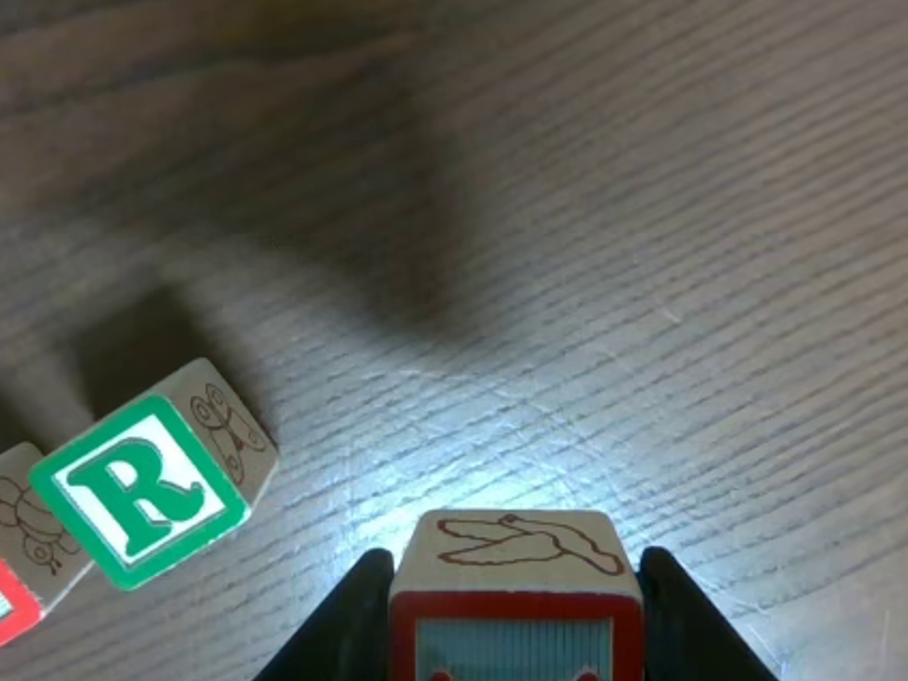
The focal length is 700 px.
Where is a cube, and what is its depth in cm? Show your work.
Pixel: (519, 602)
Edge pixels: (390, 619), (643, 619)
Size in pixels = 643 - 390 = 253 px
Actual size ≈ 2.7 cm
Distance = focal length · actual size / size in pixels = 700 · 2.7 / 253 = 7.5 cm
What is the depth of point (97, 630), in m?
0.164
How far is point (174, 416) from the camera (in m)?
0.126
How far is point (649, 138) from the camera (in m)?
0.157
